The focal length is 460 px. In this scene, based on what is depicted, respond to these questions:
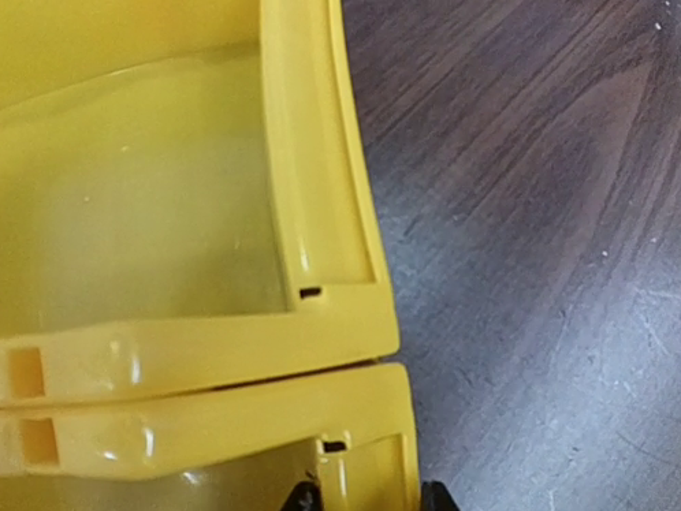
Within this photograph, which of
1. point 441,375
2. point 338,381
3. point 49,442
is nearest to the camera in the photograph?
point 49,442

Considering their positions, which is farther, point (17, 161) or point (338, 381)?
point (17, 161)

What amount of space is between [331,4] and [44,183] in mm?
115

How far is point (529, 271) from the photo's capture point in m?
0.133

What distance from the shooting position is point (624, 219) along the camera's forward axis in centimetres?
13.6

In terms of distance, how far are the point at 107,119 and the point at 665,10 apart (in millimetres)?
242

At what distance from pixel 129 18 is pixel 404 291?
0.124 metres

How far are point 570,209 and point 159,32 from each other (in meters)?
0.149

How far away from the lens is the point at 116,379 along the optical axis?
0.176 feet

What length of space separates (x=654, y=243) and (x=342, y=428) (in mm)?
128

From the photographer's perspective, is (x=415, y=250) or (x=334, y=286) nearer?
(x=334, y=286)

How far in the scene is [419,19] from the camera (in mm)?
151

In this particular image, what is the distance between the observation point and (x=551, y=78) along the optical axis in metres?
0.147

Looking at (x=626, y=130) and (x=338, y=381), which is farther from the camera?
(x=626, y=130)

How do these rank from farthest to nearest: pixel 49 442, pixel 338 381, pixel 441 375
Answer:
pixel 441 375 → pixel 338 381 → pixel 49 442

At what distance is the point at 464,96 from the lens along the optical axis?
14.5 centimetres

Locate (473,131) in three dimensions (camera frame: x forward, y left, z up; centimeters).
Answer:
(14.2, -4.3, 4.1)

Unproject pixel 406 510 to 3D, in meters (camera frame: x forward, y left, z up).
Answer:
(0.087, -0.014, -0.054)

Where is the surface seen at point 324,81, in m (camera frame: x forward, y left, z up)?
(0.103, 0.004, 0.041)

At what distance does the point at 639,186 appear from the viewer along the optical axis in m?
0.139

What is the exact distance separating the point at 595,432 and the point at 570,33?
0.485ft

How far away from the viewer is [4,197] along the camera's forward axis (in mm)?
141

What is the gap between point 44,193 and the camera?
140mm
